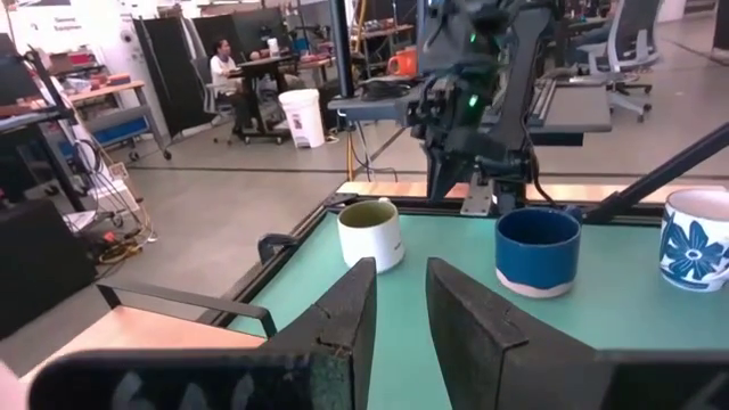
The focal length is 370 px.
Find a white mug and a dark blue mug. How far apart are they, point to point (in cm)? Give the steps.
White mug: pixel (362, 238), depth ≈ 55.4 cm
Dark blue mug: pixel (538, 231), depth ≈ 52.5 cm
Offset across the image ≈ 25.1 cm
Depth offset = 55.4 − 52.5 = 2.9 cm
Total distance = √(offset across the image² + depth offset²) = √(25.1² + 2.9²) = 25.3 cm
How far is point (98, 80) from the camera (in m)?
4.457
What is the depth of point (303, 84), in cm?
490.1
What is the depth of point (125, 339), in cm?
32.1
